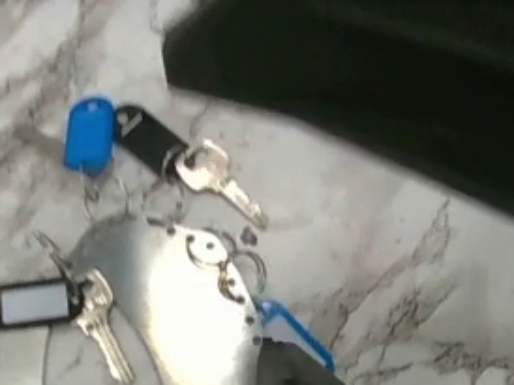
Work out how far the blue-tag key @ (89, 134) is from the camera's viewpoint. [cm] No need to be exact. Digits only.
35
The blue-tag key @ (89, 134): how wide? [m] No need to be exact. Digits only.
0.02
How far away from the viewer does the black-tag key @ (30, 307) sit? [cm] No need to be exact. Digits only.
33
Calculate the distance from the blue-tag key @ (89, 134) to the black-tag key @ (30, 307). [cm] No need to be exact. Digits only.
9
